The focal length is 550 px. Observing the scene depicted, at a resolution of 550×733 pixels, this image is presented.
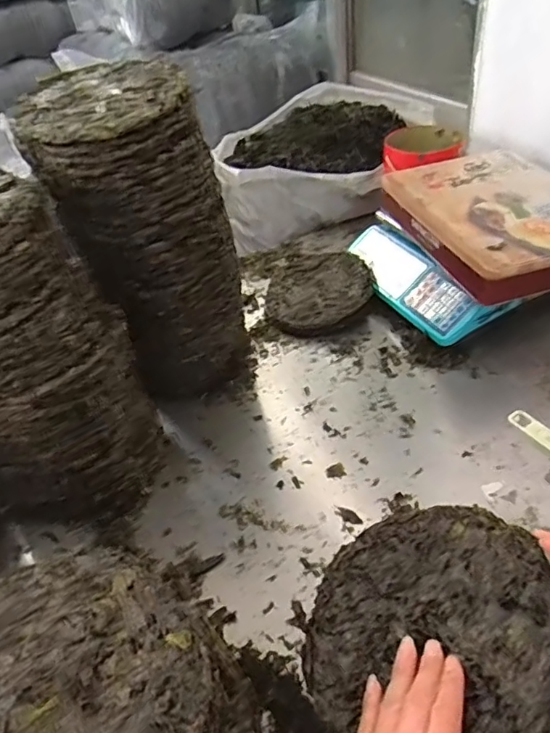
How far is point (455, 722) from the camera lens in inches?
13.38

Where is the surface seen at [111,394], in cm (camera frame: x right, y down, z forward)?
(-18.9, 3.3, 64.0)

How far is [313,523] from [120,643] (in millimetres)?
343

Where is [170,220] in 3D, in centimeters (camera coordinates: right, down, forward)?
(-12.3, -17.3, 65.8)

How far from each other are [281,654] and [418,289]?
0.655 metres

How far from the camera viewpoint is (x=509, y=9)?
3.800ft

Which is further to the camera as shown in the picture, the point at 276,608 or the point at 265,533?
the point at 265,533

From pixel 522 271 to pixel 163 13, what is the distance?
156.2 centimetres

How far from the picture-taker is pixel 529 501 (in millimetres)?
665

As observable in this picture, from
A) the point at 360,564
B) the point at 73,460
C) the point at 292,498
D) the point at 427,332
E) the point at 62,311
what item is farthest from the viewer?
the point at 427,332

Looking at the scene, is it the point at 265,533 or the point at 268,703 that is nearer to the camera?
the point at 268,703

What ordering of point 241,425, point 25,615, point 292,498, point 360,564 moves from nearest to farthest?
point 25,615, point 360,564, point 292,498, point 241,425

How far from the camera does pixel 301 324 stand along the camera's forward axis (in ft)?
3.271

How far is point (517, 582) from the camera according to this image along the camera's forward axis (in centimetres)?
39.9

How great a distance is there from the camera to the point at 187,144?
627 millimetres

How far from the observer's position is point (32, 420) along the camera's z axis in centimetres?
58.1

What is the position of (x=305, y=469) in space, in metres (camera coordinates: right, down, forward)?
(0.042, 0.141, 0.739)

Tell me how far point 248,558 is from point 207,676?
30.0 centimetres

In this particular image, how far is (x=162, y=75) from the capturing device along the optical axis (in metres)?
0.662

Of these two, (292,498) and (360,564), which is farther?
(292,498)

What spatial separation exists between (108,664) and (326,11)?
6.704 ft

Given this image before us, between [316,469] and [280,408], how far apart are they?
0.138 meters

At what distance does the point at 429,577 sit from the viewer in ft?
1.440
